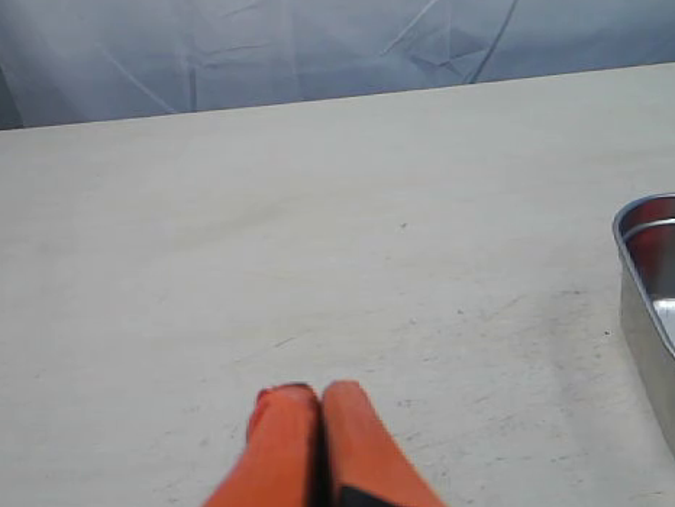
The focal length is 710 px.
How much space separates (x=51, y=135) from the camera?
64.4 cm

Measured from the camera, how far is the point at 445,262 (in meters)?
0.44

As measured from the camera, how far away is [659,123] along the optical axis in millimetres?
568

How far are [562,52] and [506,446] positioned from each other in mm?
487

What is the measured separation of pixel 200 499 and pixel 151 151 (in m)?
0.36

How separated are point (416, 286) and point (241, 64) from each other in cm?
35.6

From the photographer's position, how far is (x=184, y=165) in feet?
1.89

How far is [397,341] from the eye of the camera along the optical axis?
38.5 cm

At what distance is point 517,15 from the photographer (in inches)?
26.57

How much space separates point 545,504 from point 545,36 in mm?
509

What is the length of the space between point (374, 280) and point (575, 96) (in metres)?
0.31

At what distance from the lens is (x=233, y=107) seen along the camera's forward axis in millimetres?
705

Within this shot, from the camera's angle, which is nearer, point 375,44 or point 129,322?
point 129,322

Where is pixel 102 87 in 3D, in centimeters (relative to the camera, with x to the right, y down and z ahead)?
(-22.8, -16.1, 68.6)

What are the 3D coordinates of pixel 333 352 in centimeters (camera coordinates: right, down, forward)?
(-0.2, 5.3, 38.1)

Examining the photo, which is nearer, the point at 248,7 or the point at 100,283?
the point at 100,283

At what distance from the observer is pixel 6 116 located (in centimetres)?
69.6

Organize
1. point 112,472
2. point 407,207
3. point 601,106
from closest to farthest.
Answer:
point 112,472, point 407,207, point 601,106

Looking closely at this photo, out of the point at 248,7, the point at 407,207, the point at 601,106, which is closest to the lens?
the point at 407,207

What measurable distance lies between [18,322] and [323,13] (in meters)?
0.40

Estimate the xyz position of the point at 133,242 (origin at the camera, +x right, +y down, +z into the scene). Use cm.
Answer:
(-14.0, -0.7, 48.5)

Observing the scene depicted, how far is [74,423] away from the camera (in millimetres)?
351

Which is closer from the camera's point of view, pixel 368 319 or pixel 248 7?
pixel 368 319
